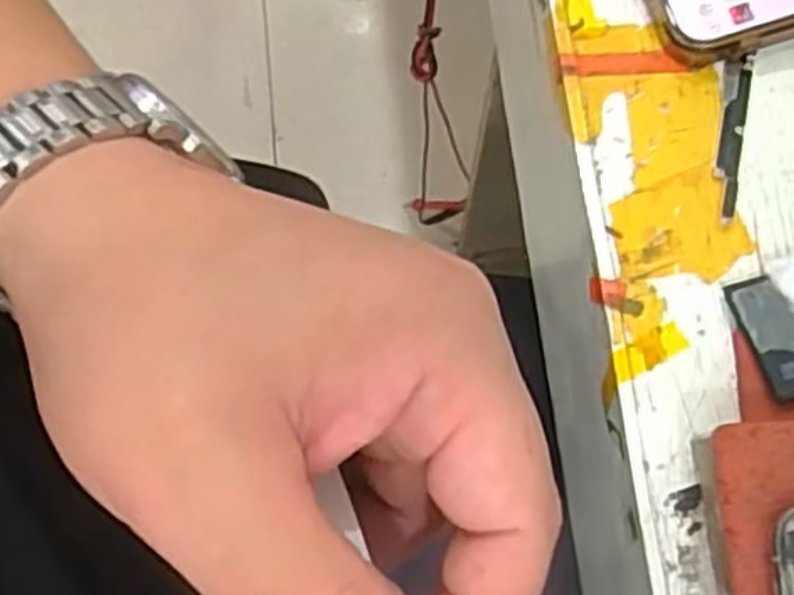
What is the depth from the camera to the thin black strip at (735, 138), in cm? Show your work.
Edge pixels: (739, 58), (724, 221)
Real size across the view ≈ 5.4 cm
Size in pixels = √((739 − 724)² + (221 − 58)²) = 164 px
Focal length ≈ 930 px
Depth = focal length × real size ÷ size in pixels = 930 × 5.4 ÷ 164 = 30.6 cm
